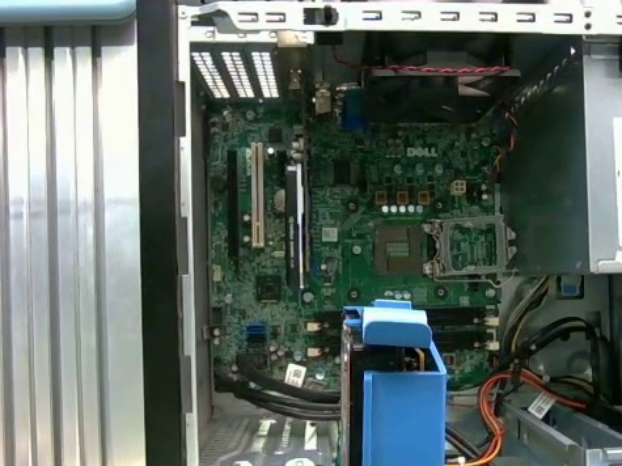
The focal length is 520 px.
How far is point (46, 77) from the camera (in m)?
0.442
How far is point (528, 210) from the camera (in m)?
0.397
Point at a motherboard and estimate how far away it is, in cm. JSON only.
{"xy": [334, 216], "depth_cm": 44.0}
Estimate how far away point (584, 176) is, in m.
0.312
